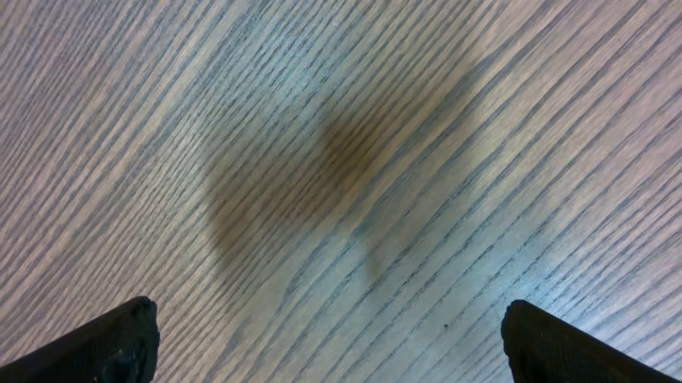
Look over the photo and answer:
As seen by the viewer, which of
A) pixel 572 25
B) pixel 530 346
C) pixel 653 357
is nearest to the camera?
pixel 530 346

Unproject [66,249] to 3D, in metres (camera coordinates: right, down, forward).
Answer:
(-0.131, 0.029, 0.165)

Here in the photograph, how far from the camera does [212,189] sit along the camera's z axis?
0.155 m

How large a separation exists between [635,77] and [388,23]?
0.101 meters

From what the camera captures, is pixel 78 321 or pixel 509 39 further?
pixel 78 321

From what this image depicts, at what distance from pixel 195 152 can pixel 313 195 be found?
0.055 metres

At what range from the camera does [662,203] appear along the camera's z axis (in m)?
0.148

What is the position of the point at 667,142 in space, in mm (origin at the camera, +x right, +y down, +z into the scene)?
(137, -20, 142)

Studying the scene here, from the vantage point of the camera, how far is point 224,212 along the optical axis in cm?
15.7

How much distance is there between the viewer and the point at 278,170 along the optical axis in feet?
0.498

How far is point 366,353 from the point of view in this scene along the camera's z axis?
0.171m

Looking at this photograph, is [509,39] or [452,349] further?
[452,349]

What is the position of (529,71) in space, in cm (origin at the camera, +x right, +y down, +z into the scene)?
(7.7, -4.8, 13.9)

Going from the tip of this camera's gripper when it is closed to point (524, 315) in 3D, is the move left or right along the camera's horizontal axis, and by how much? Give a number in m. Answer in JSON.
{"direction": "right", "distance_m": 0.047}

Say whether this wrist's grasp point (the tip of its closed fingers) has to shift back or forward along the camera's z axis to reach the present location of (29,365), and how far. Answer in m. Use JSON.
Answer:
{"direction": "back", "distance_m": 0.036}

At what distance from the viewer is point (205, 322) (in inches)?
6.72

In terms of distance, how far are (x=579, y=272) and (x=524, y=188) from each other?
0.161 ft

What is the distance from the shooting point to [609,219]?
15.1 cm

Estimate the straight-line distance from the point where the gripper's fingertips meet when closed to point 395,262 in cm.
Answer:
7.0

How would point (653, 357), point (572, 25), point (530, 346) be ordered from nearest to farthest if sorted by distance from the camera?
1. point (530, 346)
2. point (572, 25)
3. point (653, 357)

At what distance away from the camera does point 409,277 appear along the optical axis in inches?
6.32

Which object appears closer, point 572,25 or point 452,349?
point 572,25

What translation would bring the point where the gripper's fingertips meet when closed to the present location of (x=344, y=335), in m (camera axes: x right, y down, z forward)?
(0.004, 0.037, 0.074)

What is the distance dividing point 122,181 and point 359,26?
0.409ft

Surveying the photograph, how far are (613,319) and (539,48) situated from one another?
0.130m

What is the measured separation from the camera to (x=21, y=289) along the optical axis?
171 mm

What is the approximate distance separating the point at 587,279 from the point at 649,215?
0.123ft
